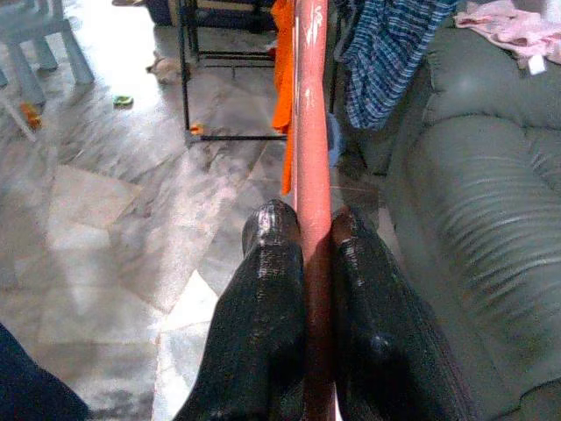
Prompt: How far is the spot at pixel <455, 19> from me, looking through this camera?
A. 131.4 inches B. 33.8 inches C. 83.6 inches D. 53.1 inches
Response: B. 33.8 inches

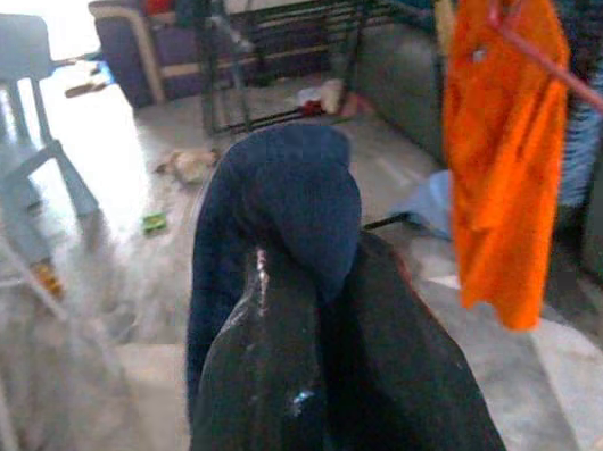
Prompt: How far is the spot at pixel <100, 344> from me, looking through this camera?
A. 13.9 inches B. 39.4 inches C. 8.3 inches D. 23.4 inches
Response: B. 39.4 inches

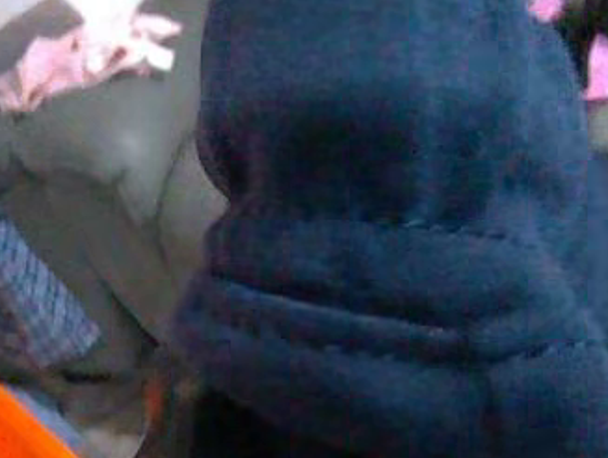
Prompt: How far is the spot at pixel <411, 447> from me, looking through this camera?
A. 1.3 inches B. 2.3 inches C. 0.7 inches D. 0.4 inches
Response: B. 2.3 inches

